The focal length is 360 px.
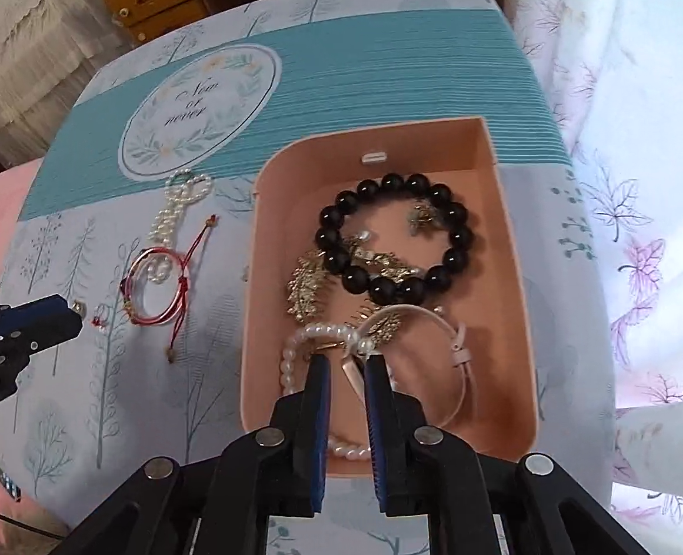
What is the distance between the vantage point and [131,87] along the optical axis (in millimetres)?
399

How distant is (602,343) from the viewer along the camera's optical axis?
16.4 centimetres

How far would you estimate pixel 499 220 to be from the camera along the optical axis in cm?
16.9

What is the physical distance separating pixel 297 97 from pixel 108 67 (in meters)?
0.487

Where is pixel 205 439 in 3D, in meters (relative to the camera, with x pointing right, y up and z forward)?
(-0.085, -0.101, 0.198)

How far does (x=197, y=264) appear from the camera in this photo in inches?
9.71

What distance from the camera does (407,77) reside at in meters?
0.270

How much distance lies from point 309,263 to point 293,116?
5.69 inches

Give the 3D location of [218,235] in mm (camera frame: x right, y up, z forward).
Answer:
(-89, 31, 251)

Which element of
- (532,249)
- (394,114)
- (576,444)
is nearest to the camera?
(576,444)

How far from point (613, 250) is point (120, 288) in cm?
52.2

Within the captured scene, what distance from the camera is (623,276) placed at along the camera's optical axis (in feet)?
1.158

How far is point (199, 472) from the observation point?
6.5 centimetres

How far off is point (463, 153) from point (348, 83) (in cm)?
13.9

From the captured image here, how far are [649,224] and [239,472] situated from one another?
409 millimetres

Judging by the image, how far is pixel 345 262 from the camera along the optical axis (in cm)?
19.3

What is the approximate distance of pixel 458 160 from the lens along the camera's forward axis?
0.212 meters

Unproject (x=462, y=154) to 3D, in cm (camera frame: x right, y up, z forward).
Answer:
(7.5, 7.7, 20.6)

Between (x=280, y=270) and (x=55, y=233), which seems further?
(x=55, y=233)

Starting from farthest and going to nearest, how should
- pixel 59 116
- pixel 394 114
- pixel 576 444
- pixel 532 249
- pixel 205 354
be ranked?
pixel 59 116 > pixel 394 114 > pixel 205 354 > pixel 532 249 > pixel 576 444

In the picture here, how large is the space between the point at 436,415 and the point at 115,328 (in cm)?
24.3

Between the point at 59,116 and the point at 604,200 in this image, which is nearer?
the point at 604,200

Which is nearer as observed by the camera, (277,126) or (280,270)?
(280,270)
